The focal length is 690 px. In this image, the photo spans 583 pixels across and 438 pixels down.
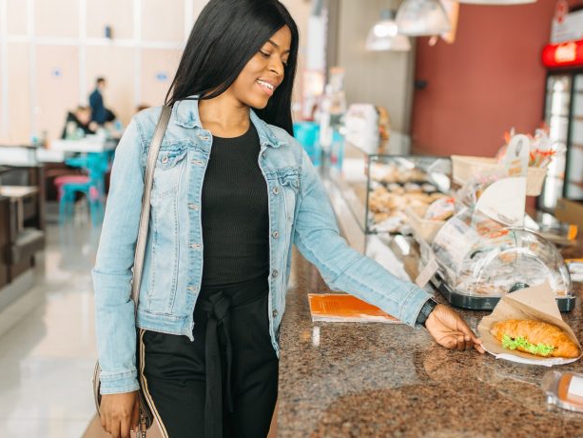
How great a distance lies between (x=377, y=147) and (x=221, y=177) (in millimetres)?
2209

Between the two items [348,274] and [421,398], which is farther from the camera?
[348,274]

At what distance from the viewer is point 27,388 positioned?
3.79 m

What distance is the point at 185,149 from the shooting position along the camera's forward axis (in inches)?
61.7

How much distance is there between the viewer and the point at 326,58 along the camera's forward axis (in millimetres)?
7493

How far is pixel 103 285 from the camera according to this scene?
1540mm

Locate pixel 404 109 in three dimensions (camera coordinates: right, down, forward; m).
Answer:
(1.07, -1.04, 6.51)

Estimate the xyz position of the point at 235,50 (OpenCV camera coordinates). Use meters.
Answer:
(-0.12, -0.37, 1.54)

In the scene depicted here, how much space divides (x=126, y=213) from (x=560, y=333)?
1006 mm

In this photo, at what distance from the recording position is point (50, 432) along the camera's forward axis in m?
3.27

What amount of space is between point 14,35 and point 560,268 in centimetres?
1324

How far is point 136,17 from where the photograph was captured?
13302mm

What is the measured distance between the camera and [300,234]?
1.82 m

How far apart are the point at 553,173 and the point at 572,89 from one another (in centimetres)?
107

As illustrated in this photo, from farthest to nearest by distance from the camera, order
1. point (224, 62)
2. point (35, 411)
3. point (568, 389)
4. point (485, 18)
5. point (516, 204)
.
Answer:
1. point (485, 18)
2. point (35, 411)
3. point (516, 204)
4. point (224, 62)
5. point (568, 389)

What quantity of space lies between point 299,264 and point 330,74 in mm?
4529

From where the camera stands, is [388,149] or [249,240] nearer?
[249,240]

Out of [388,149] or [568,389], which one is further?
[388,149]

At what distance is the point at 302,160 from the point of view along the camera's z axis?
70.5 inches

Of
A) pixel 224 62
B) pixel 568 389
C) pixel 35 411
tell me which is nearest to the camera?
pixel 568 389

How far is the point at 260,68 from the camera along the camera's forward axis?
1.58 m

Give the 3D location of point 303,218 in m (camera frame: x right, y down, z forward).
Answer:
(0.03, 0.00, 1.82)

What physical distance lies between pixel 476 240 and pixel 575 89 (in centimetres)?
605
